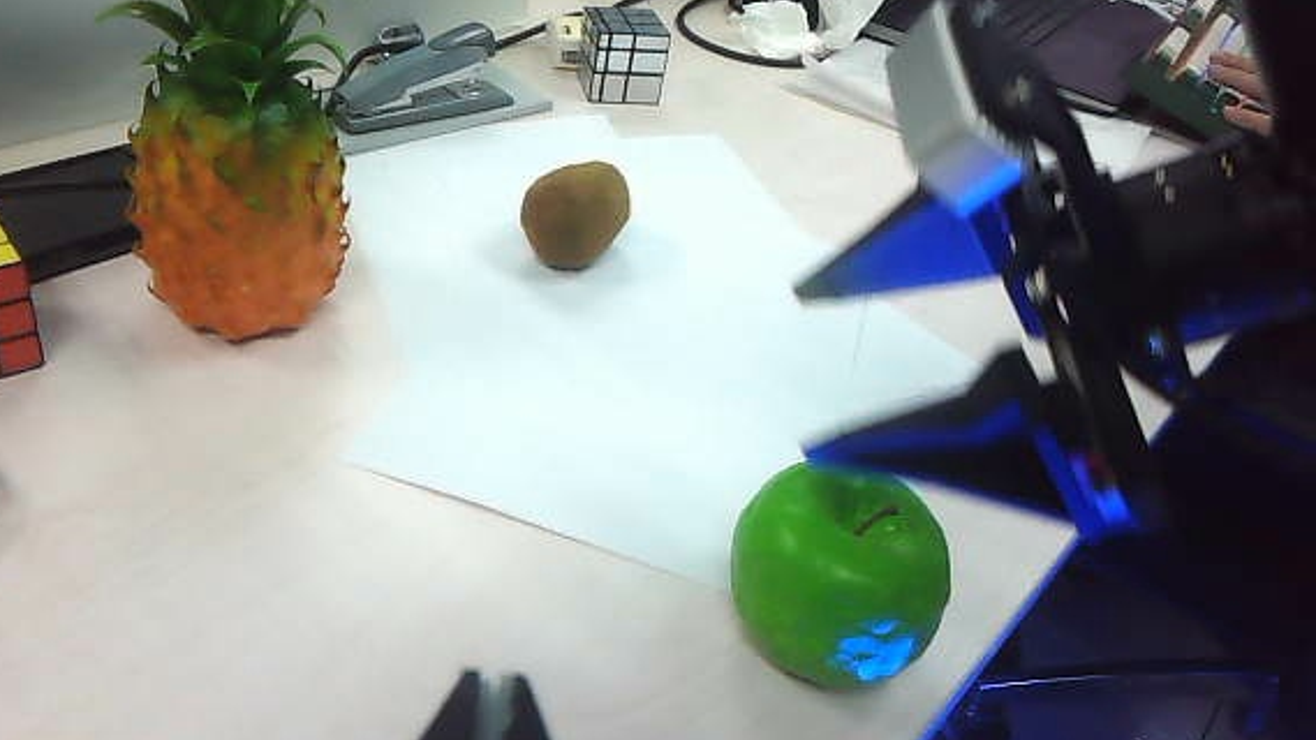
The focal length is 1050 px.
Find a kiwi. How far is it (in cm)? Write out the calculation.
Position in the image: (572, 216)
Endpoints: (521, 216), (627, 216)
Size in the image = 627 - 521 = 106 px
Physical size ≈ 6.2 cm
Distance = focal length · physical size / size in the image = 1050 · 6.2 / 106 = 61.4 cm
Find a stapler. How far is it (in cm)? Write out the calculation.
Position in the image: (433, 82)
Endpoints: (408, 48), (424, 121)
Size in the image = √((424 - 408)² + (121 - 48)²) = 75 px
Physical size ≈ 5.1 cm
Distance = focal length · physical size / size in the image = 1050 · 5.1 / 75 = 71.4 cm
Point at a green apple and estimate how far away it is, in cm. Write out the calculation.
Position in the image: (840, 563)
Endpoints: (732, 561), (949, 594)
Size in the image = √((949 - 732)² + (594 - 561)²) = 219 px
Physical size ≈ 7.7 cm
Distance = focal length · physical size / size in the image = 1050 · 7.7 / 219 = 36.9 cm
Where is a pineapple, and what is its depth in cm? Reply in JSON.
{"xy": [239, 204], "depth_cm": 47.3}
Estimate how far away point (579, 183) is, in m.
0.591
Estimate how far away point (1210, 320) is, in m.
0.306
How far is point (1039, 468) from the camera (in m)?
0.313
